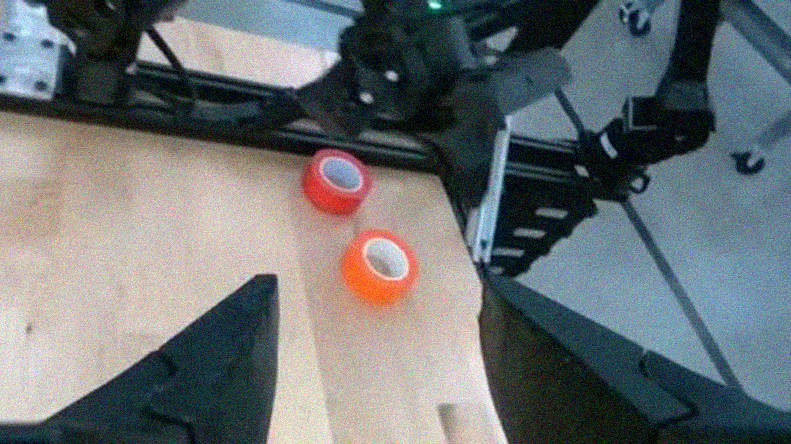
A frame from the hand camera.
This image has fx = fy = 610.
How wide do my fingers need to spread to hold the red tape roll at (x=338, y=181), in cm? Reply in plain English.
Just about 5.8 cm.
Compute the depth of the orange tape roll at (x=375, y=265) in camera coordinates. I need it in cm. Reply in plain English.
52.0 cm or so.
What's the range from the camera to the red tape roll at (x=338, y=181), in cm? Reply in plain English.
It's 57.1 cm away.
